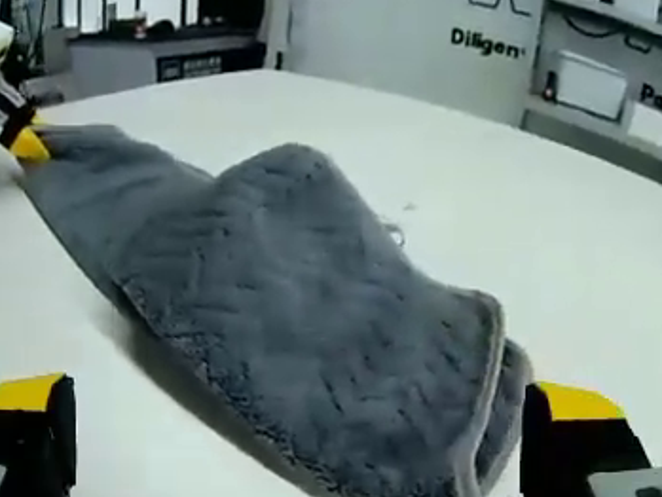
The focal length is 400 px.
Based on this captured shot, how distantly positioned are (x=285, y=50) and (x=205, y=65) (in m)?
0.558

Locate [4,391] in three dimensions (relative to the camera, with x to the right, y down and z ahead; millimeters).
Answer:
(-86, 43, 77)

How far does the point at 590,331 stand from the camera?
10.98 inches

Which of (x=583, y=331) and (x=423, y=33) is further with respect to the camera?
(x=423, y=33)

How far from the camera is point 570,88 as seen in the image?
1723 mm

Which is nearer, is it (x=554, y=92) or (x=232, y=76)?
(x=232, y=76)

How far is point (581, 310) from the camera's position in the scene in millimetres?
302

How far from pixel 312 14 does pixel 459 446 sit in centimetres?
291.7

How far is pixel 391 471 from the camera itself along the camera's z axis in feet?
0.487

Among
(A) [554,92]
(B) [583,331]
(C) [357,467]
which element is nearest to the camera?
(C) [357,467]

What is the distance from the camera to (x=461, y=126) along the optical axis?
0.792 meters

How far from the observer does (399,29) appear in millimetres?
2370

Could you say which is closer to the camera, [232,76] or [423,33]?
[232,76]

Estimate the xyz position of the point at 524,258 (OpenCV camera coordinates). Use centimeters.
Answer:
(19.1, 1.4, 36.5)

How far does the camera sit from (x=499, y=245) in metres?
0.379

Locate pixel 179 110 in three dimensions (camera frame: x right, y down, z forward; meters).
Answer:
(-0.271, -0.245, 0.653)

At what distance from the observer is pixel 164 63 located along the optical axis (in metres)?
2.023

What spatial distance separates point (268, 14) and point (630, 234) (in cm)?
253.9

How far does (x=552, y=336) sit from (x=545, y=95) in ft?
6.716

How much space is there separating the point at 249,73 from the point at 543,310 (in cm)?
99.8

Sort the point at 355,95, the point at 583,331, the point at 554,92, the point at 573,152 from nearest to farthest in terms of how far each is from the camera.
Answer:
1. the point at 583,331
2. the point at 573,152
3. the point at 355,95
4. the point at 554,92

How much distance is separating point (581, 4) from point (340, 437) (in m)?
2.065

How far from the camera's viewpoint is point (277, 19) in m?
2.311
